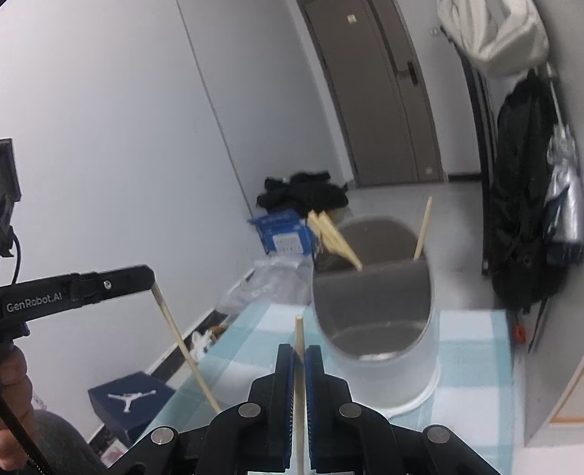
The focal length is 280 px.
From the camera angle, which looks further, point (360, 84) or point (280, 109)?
point (360, 84)

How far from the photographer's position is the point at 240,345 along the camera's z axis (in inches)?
16.81

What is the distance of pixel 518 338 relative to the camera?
2.111 ft

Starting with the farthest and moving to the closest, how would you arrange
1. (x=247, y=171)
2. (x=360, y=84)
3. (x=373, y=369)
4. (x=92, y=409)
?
(x=360, y=84), (x=247, y=171), (x=92, y=409), (x=373, y=369)

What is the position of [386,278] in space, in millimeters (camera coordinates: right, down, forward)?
(86, 35, 245)

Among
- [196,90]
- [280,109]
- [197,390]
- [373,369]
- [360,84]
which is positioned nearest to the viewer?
[373,369]

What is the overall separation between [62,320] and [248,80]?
5.262 ft

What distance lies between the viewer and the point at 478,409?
0.668 feet

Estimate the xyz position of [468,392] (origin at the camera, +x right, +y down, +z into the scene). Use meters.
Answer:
(0.191, 0.160, 0.228)

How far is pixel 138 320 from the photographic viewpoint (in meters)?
0.942

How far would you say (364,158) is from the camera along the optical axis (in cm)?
255.2

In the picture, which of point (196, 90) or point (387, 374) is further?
point (196, 90)

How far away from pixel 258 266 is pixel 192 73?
1.080 m

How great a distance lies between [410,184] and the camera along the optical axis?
2.373 m

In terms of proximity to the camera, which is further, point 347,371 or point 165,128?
point 165,128

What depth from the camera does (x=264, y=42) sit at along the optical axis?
1742mm

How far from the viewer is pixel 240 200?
1477 millimetres

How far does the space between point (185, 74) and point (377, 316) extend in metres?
1.431

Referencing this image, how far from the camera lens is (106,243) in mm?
873

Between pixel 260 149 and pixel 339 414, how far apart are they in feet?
5.566

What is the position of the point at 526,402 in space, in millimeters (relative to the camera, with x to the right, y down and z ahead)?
(625, 406, 458)

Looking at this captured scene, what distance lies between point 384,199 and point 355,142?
69.1 cm

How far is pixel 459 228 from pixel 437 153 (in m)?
1.061
